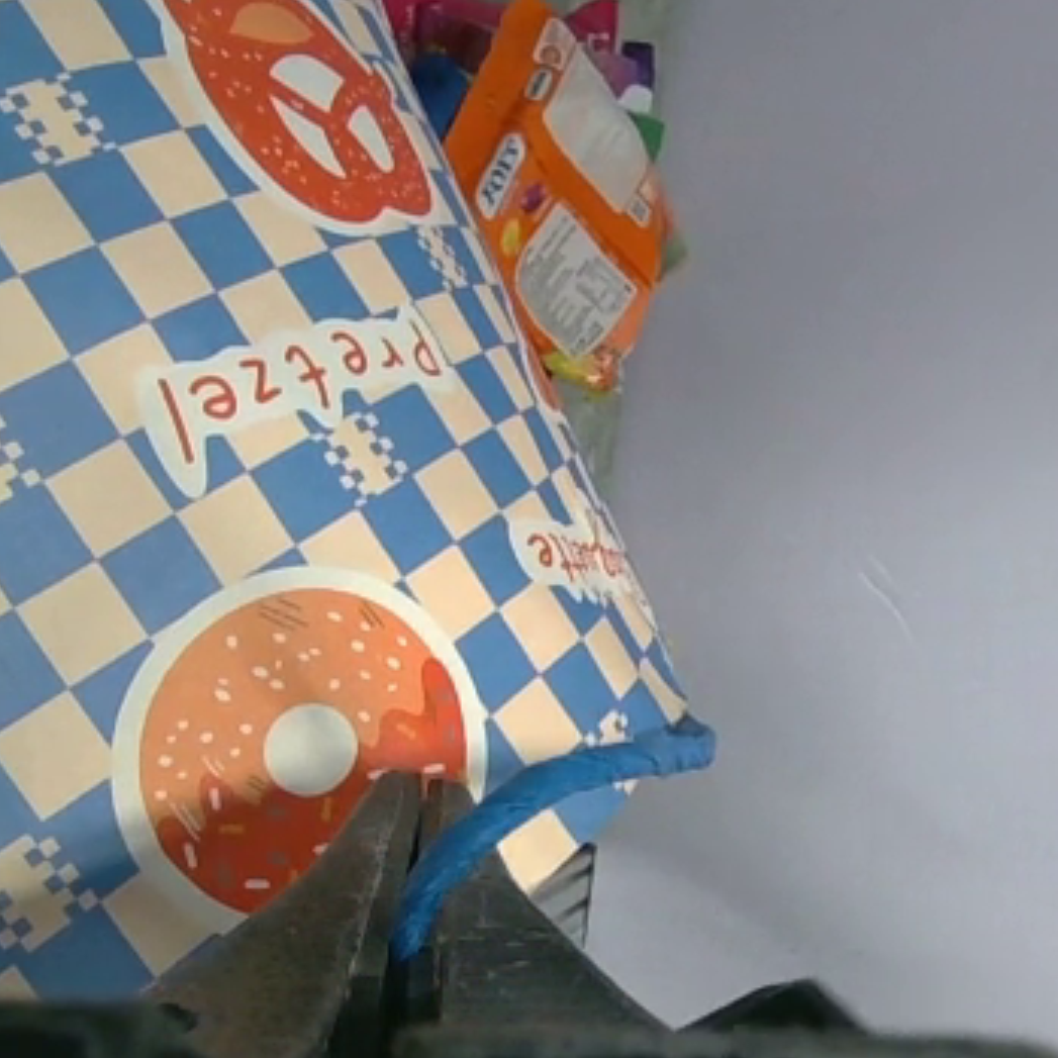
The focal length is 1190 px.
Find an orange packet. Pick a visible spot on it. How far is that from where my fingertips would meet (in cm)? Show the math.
Where the fingertips would meet: at (485, 804), depth ≈ 14.9 cm
Orange packet: at (550, 159), depth ≈ 54.3 cm
Forward = object depth - fingertip depth = 54.3 - 14.9 = 39.4 cm
Right of the fingertips ≈ 3.3 cm
Down from the fingertips ≈ -24.6 cm
Distance = sqrt(forward^2 + right^2 + down^2) = sqrt(39.4^2 + 3.3^2 + (-24.6)^2) = 46.6 cm
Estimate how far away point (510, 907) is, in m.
0.10
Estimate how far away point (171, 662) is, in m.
0.15
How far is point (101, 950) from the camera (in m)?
0.14
